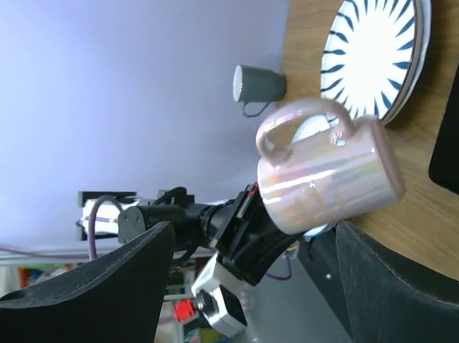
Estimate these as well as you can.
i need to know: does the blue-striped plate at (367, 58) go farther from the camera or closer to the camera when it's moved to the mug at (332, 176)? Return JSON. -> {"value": "closer"}
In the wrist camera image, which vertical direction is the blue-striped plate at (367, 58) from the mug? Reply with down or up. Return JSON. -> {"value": "up"}
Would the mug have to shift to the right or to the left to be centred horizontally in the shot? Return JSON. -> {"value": "left"}
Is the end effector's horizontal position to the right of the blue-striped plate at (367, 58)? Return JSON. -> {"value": false}
